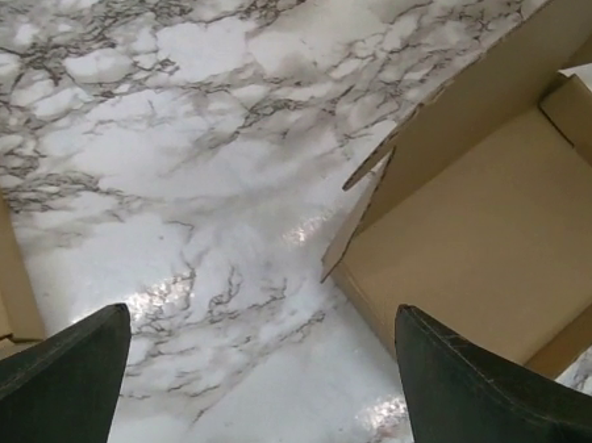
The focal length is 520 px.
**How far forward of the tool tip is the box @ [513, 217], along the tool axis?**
15.4cm

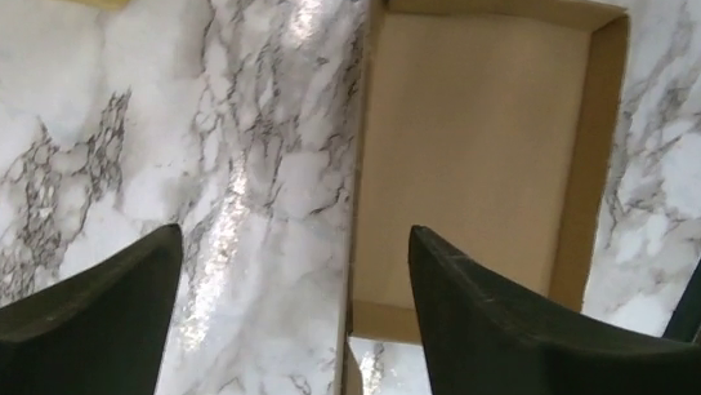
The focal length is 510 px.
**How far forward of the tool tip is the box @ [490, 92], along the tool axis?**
15.3cm

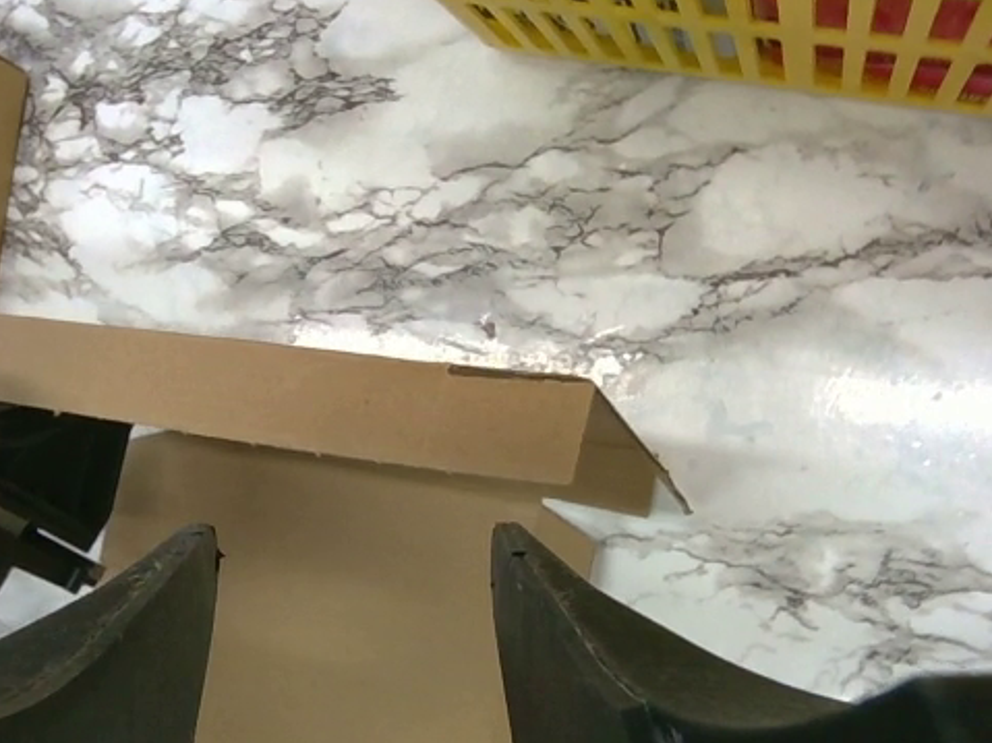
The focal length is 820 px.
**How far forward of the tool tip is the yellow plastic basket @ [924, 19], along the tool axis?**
13.7cm

